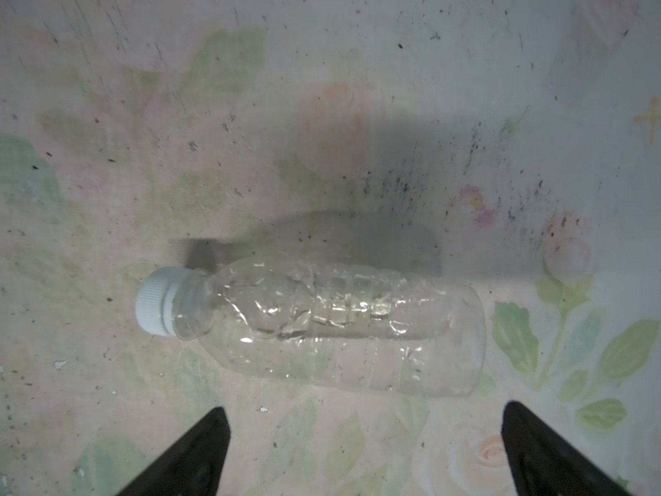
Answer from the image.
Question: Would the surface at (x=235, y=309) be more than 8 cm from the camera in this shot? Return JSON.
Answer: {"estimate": true}

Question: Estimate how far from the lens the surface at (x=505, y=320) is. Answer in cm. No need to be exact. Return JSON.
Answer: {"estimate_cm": 17}

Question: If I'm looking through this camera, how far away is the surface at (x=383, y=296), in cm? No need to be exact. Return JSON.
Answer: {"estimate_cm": 16}

